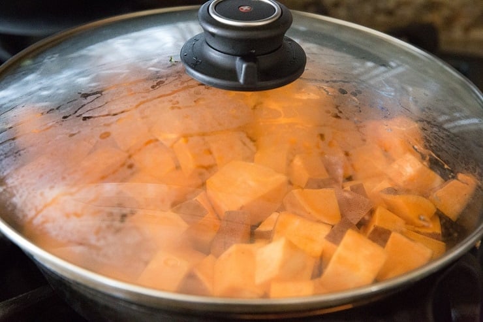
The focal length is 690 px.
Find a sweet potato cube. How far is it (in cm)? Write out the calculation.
Position in the image: (247, 189)
Edge pixels: (206, 187), (286, 193)
Size in the image = √((286 - 206)² + (193 - 187)²) = 80 px
Real size ≈ 4.5 cm
Depth = focal length · real size / size in the image = 690 · 4.5 / 80 = 38.8 cm
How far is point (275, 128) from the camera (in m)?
0.42
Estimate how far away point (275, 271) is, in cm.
34.9
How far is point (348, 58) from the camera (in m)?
0.46
